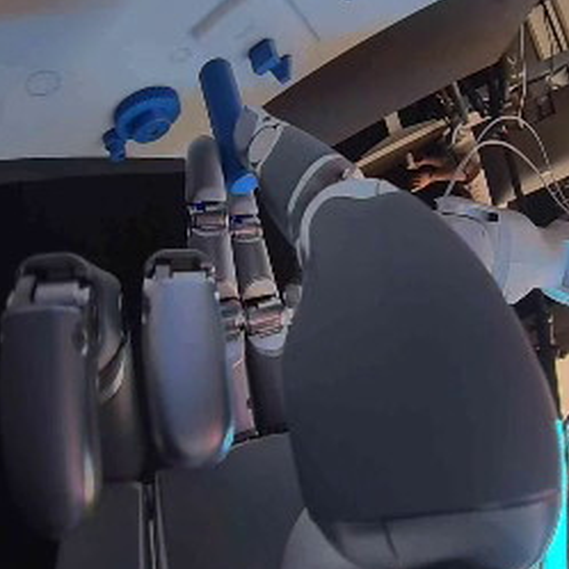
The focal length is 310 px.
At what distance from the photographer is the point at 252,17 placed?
0.189 m

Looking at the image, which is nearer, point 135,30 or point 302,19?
point 135,30

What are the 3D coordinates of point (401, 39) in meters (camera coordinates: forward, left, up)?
(0.320, -0.144, 0.246)

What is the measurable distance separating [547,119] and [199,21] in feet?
5.493

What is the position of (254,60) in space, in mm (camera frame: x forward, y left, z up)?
(221, 26, 144)

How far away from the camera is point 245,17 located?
18.6cm

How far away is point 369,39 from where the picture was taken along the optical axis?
294mm

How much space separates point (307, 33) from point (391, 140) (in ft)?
5.380

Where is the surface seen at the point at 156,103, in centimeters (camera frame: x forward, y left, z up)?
(22.8, 10.9, 11.8)

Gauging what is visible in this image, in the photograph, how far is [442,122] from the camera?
4.795 feet

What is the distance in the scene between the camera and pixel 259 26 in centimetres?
20.0

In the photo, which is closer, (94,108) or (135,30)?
(135,30)

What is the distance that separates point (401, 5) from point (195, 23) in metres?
0.200

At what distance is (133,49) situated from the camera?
0.171 metres

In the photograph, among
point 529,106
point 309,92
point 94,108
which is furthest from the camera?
point 529,106

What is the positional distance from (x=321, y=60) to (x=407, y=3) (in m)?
0.106

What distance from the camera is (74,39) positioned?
0.136m

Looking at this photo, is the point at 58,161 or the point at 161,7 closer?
the point at 161,7

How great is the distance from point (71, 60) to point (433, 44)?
1.455 ft

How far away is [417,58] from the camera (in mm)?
391

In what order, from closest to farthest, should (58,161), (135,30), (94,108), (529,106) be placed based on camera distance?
1. (135,30)
2. (94,108)
3. (58,161)
4. (529,106)

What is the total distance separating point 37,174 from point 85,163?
56mm

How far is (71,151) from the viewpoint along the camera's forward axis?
0.242m
